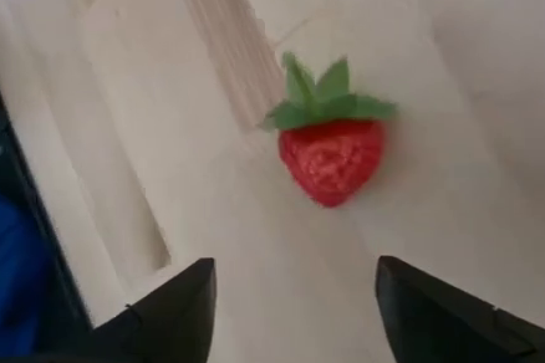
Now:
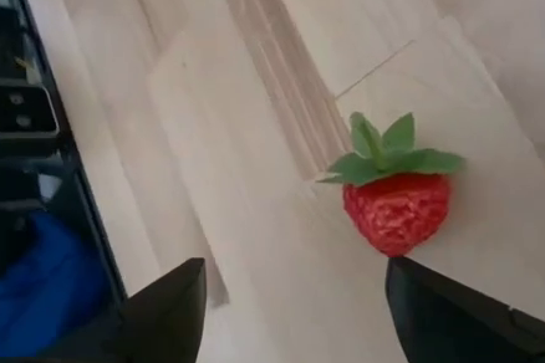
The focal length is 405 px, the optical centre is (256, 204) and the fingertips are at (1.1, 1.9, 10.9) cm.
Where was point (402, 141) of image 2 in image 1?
[336, 86]
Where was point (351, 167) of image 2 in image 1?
[285, 112]
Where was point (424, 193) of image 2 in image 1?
[357, 139]
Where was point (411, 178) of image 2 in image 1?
[344, 124]
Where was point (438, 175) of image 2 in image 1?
[371, 121]
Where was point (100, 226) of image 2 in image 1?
[36, 191]
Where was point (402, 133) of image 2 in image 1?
[337, 79]
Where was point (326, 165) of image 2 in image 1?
[264, 116]
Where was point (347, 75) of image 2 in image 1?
[285, 21]
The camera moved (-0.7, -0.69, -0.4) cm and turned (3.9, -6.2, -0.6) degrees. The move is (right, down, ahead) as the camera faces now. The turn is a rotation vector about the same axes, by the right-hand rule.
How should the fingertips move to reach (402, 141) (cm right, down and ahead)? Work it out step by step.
Same point in image 1: (336, 86)
Lens distortion: small
With the camera's turn undone = (336, 86) rotated by (-3.9, 6.2, 0.6) degrees = (382, 114)
Disparity in y = 114 - 141 = -27 px
Pixels from centre = 114 - 204 = -90 px
Depth = (focal length × move down - pixels from centre × move ahead) / disparity = (405 × (-0.69) - (-90) × (-0.4)) / (-27) = (-279.45 - 36) / (-27) = -315.45 / (-27) = 11.7 cm
Right of the camera = (x - centre x) × depth / focal length = (402 - 256) × 11.7 / 405 = 4.2 cm
Down from the camera = (y - centre y) × depth / focal length = (141 - 204) × 11.7 / 405 = -1.8 cm
From the fingertips = (right, down, depth) - fingertips = (4.2, -1.8, 11.7) - (1.1, 1.9, 10.9) = (3.1, -3.7, 0.8) cm
Between the fingers? no
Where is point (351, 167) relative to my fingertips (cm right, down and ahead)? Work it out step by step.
Same point in image 1: (285, 112)
Lens distortion: small
With the camera's turn undone = (285, 112) rotated by (-3.9, 6.2, 0.6) degrees = (330, 140)
Disparity in y = 140 - 167 = -27 px
Pixels from centre = 140 - 204 = -64 px
Depth = (focal length × move down - pixels from centre × move ahead) / disparity = (405 × (-0.69) - (-64) × (-0.4)) / (-27) = (-279.45 - 25.6) / (-27) = -305.05 / (-27) = 11.3 cm
Right of the camera = (x - centre x) × depth / focal length = (351 - 256) × 11.3 / 405 = 2.7 cm
Down from the camera = (y - centre y) × depth / focal length = (167 - 204) × 11.3 / 405 = -1.0 cm
From the fingertips = (right, down, depth) - fingertips = (2.7, -1.0, 11.3) - (1.1, 1.9, 10.9) = (1.6, -2.9, 0.4) cm
Between the fingers? no
